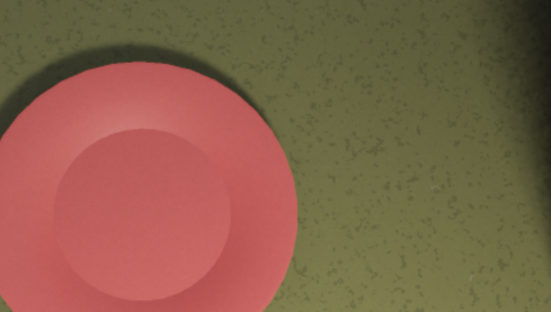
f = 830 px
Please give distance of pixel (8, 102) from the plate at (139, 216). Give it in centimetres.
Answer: 11.7
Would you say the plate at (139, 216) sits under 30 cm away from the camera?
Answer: nope
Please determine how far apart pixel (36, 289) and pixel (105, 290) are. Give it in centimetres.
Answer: 4.3
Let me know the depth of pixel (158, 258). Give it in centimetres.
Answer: 54.9
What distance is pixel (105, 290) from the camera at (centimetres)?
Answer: 53.8
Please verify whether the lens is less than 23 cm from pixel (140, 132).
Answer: nope
